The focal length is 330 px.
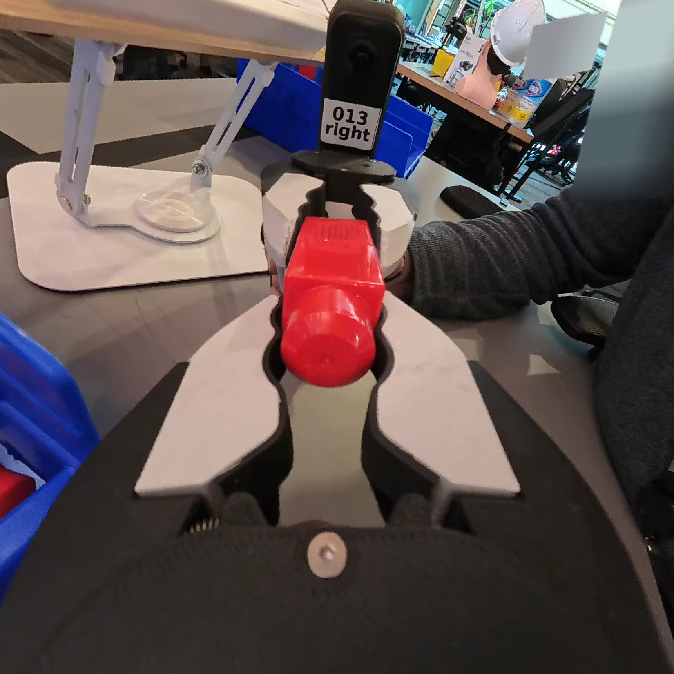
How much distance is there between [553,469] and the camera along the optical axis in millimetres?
67

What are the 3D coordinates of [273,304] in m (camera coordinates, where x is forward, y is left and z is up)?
(0.117, 0.023, 0.012)

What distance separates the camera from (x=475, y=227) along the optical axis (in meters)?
0.366

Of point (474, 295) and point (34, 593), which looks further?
point (474, 295)

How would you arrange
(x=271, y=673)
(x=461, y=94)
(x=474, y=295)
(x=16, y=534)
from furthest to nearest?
1. (x=461, y=94)
2. (x=474, y=295)
3. (x=16, y=534)
4. (x=271, y=673)

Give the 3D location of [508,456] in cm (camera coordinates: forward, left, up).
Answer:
(6.9, -3.5, -2.4)

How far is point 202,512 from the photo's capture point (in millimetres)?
63

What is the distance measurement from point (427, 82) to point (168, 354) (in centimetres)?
186.1

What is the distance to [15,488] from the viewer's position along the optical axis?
133 millimetres

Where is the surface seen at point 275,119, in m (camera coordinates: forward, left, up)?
(0.483, 0.095, 0.332)

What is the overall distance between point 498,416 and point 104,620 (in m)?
0.078

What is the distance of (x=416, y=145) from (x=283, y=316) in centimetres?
64.2

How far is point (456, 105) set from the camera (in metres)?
1.593

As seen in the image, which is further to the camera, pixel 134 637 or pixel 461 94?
pixel 461 94

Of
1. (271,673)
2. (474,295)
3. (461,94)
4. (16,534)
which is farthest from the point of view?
(461,94)

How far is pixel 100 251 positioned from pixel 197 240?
7.5 cm

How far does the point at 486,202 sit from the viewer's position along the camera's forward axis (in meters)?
0.644

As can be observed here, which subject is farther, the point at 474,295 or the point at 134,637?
the point at 474,295

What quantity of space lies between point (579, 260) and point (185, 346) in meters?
0.418

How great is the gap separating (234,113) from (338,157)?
0.147m

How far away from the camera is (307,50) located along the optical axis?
0.839ft

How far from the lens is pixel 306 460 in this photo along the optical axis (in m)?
0.212

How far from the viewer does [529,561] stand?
0.054 meters
